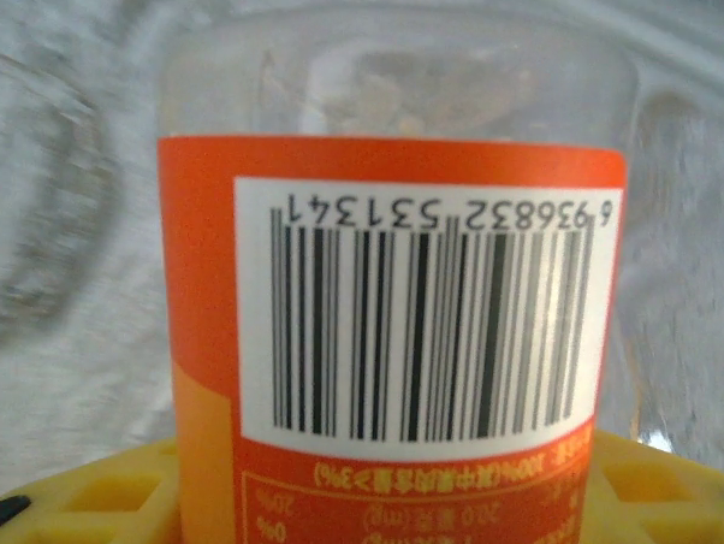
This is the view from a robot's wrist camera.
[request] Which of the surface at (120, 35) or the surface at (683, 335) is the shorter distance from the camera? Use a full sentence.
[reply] In the depth comparison of the surface at (120, 35) and the surface at (683, 335), the closer one is the surface at (683, 335).
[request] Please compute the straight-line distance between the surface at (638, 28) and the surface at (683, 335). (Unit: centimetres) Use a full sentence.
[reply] Measured in 3D, the distance from the surface at (638, 28) to the surface at (683, 335) is 12.4cm.
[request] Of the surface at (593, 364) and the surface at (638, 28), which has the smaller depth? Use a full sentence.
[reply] Measured from the camera, the closer of the surface at (593, 364) and the surface at (638, 28) is the surface at (593, 364).
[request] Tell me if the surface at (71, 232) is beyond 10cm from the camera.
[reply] yes
